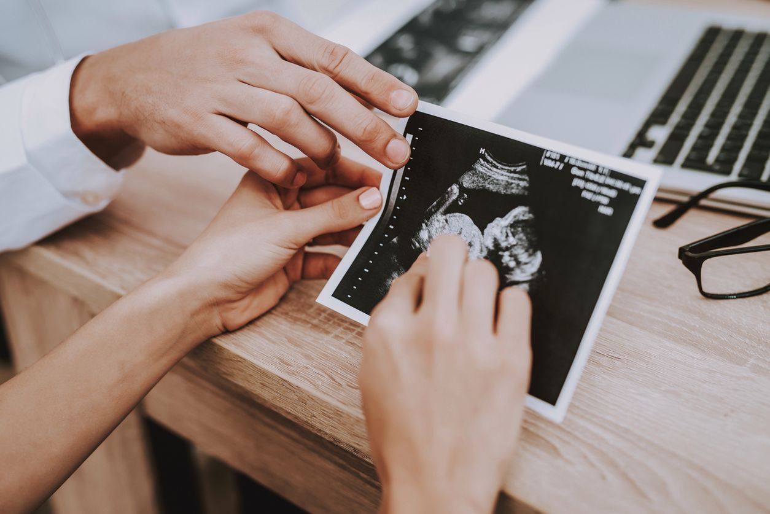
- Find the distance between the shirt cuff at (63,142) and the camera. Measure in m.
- 0.346 m
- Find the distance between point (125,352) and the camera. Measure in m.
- 0.286 m
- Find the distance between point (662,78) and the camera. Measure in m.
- 0.432 m
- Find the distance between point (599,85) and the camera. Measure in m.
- 0.430 m
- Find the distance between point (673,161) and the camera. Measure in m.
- 0.355 m
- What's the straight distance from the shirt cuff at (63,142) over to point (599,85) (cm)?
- 32.8 cm
